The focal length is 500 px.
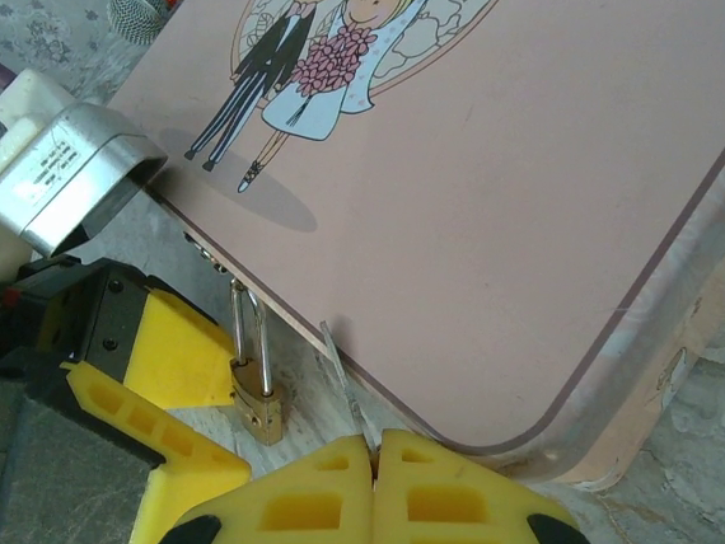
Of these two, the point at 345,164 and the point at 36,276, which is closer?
the point at 345,164

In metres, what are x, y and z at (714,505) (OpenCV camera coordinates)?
(0.092, 0.061, 0.127)

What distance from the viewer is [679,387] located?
13.9 centimetres

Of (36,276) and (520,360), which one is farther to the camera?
(36,276)

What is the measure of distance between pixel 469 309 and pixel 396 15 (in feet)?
0.318

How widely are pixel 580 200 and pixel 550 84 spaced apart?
0.101 ft

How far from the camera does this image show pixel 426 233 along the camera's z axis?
112mm

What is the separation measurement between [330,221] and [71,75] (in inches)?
24.49

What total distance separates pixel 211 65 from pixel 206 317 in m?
0.110

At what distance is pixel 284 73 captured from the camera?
0.165 m

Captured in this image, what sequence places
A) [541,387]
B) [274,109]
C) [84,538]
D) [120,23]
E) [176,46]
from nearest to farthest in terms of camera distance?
[541,387]
[84,538]
[274,109]
[176,46]
[120,23]

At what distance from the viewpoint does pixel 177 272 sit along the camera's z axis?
298mm

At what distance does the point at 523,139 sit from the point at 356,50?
2.68 inches

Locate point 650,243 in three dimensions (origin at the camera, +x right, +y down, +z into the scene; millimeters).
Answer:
(51, -5, 86)

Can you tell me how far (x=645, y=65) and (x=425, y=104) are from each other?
5.0cm

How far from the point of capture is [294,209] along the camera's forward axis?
0.450ft

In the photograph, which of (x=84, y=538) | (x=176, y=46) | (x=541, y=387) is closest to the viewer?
(x=541, y=387)

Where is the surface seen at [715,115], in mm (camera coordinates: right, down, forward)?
(64, -29, 89)

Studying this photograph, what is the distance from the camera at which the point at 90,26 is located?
59.6cm

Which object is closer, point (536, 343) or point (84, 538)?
point (536, 343)

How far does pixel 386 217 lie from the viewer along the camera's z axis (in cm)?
11.9

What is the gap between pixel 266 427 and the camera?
205mm

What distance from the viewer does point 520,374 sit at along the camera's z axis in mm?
89
